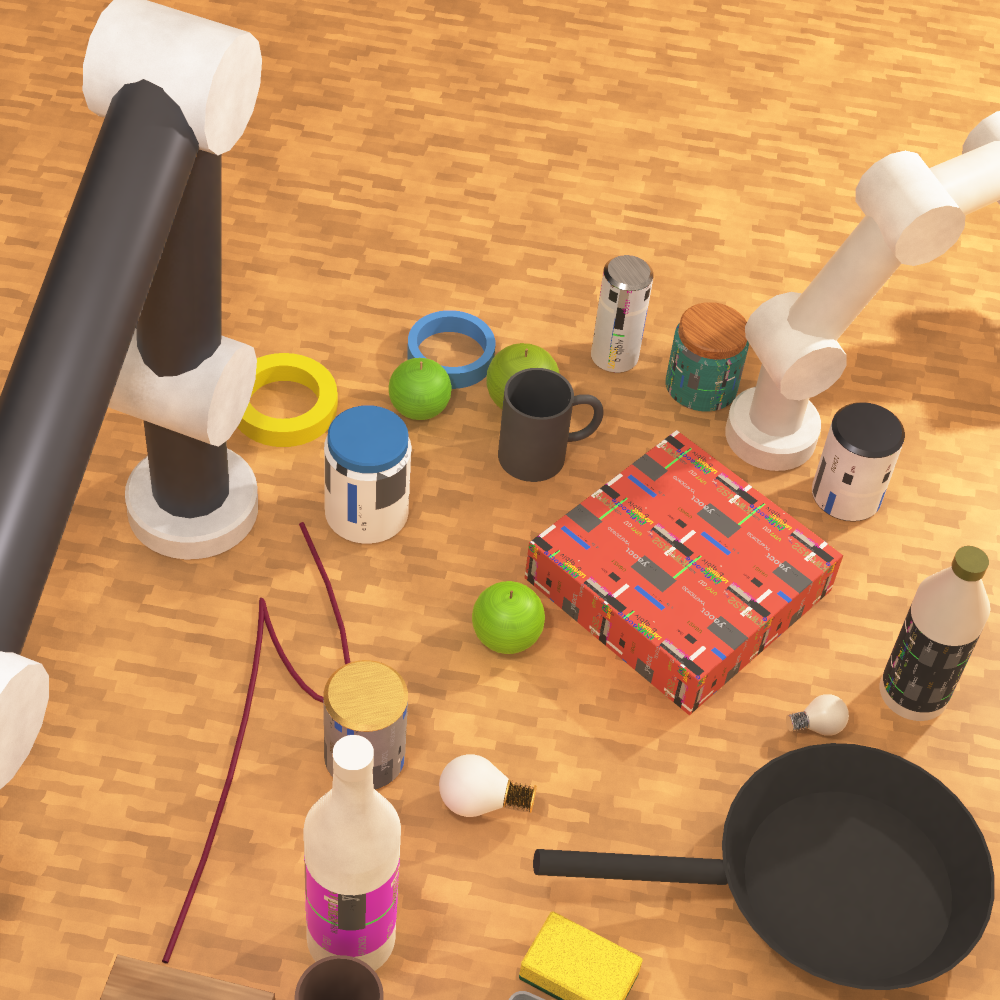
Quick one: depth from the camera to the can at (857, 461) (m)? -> About 1.84 metres from the camera.
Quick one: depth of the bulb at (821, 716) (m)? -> About 1.72 metres from the camera.
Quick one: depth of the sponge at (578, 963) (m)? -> About 1.55 metres from the camera.
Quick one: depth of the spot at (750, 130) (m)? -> About 2.30 metres from the camera.
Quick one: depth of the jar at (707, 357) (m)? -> About 1.93 metres from the camera.
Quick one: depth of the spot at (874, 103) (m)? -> About 2.35 metres from the camera.
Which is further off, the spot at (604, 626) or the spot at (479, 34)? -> That would be the spot at (479, 34).
